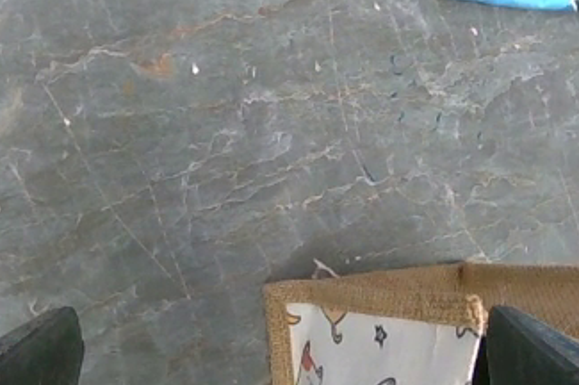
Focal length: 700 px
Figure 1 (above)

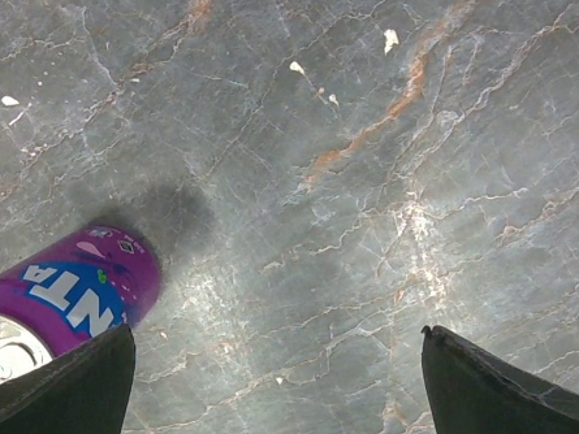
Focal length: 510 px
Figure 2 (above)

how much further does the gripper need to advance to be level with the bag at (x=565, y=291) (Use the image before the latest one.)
103 millimeters
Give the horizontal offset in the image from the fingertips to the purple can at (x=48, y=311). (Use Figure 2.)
left 94 millimeters
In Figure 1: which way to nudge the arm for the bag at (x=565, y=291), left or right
right
